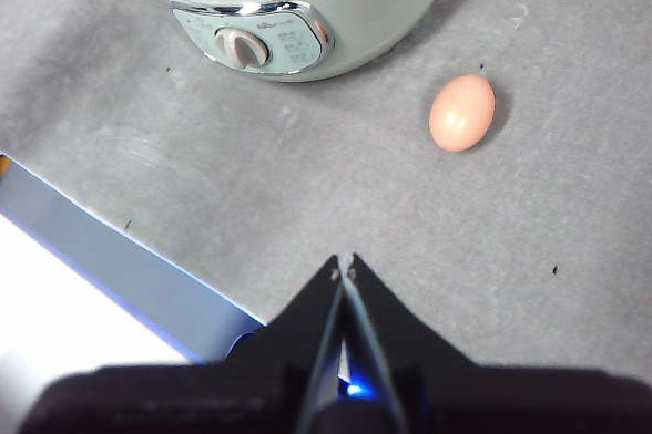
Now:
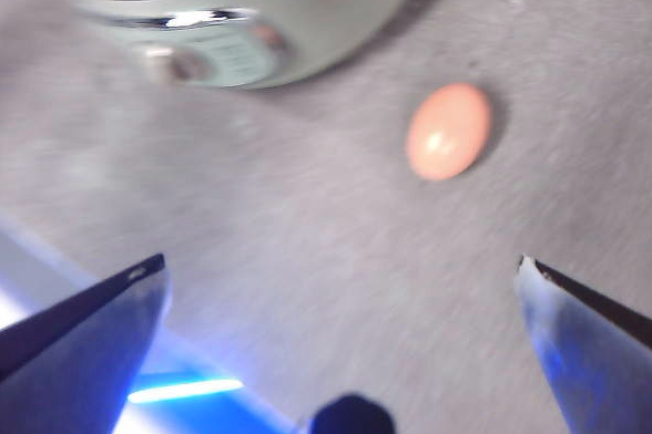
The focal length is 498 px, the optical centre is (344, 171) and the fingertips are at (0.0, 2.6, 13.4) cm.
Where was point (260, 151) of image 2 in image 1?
[301, 135]
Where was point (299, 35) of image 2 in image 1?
[342, 32]
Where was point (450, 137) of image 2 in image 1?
[463, 118]
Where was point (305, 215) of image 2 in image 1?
[339, 186]
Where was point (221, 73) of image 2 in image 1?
[279, 58]
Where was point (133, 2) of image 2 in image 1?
out of view
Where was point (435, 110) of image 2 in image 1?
[452, 94]
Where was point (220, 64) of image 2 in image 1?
[279, 50]
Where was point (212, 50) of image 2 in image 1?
[274, 36]
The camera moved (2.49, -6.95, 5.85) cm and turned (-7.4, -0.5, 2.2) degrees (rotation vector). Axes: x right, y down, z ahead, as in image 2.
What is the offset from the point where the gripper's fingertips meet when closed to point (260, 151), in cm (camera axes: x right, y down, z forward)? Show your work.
Same point in image 1: (301, 135)
Lens distortion: small
Without the rotation = (301, 135) rotated by (7.4, 0.5, -2.2) degrees = (302, 71)
Disparity in y = 71 - 151 = -80 px
Pixels from centre = 71 - 171 = -100 px
Depth = (focal length * move down - pixels from centre * move ahead) / disparity = (498 * (-6.95) - (-100) * 5.85) / (-80) = (-3461.1 - (-585)) / (-80) = -2876.1 / (-80) = 36.0 cm
Right of the camera = (x - centre x) * depth / focal length = (260 - 344) * 36.0 / 498 = -6.1 cm
Down from the camera = (y - centre y) * depth / focal length = (151 - 171) * 36.0 / 498 = -1.4 cm
Offset = (right, down, depth) - fingertips = (-6.1, -1.4, 36.0) - (0.0, 2.6, 13.4) = (-6.1, -4.0, 22.6) cm
Between the fingers? no
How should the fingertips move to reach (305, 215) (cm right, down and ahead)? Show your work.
Same point in image 1: (339, 186)
Lens distortion: small
Without the rotation = (339, 186) rotated by (7.4, 0.5, -2.2) degrees = (343, 122)
Disparity in y = 122 - 215 = -93 px
Pixels from centre = 122 - 171 = -49 px
Depth = (focal length * move down - pixels from centre * move ahead) / disparity = (498 * (-6.95) - (-49) * 5.85) / (-93) = (-3461.1 - (-286.65)) / (-93) = -3174.45 / (-93) = 34.1 cm
Right of the camera = (x - centre x) * depth / focal length = (305 - 344) * 34.1 / 498 = -2.7 cm
Down from the camera = (y - centre y) * depth / focal length = (215 - 171) * 34.1 / 498 = 3.0 cm
Offset = (right, down, depth) - fingertips = (-2.7, 3.0, 34.1) - (0.0, 2.6, 13.4) = (-2.7, 0.4, 20.7) cm
Between the fingers? no
